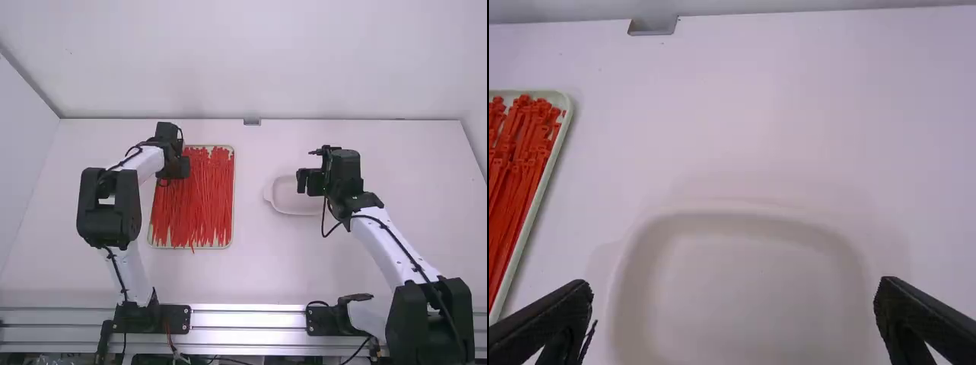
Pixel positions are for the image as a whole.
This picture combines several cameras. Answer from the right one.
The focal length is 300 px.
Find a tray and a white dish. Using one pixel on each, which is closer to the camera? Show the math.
Tray: pixel (546, 175), depth ≈ 30.4 cm
White dish: pixel (740, 221), depth ≈ 24.2 cm
Comparison: 24.2 < 30.4
Closer to the camera: white dish
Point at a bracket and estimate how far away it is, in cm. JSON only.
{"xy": [653, 25], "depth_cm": 39.3}
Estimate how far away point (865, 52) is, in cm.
31.8
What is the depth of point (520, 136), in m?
0.329
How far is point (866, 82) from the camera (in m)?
0.303
